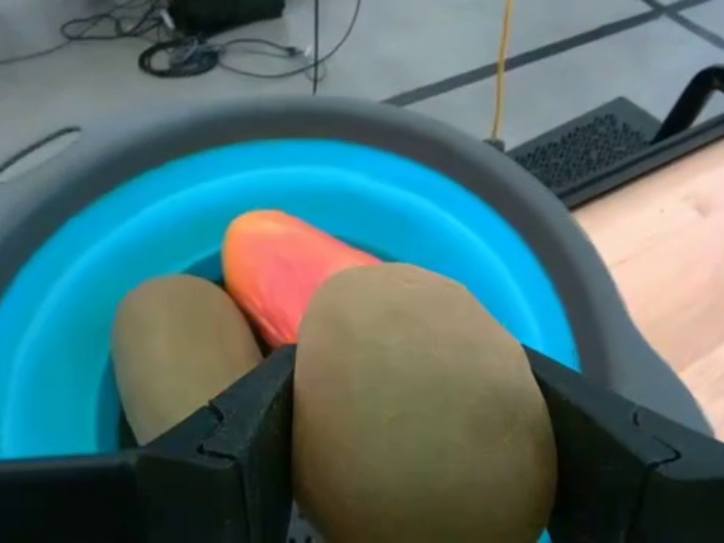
Operator: between pixel (231,377) and pixel (427,388) which is further from camera
Robot: pixel (231,377)
Operator: Pick the nearer of pixel (257,453) and the blue bowl @ (70,302).
Robot: pixel (257,453)
Operator: How much more distant than pixel (319,441) is pixel (608,362), in mm?
Robot: approx. 56 mm
Operator: How far is pixel (252,294) from where the picture was taken, in mm?
Robot: approx. 178 mm
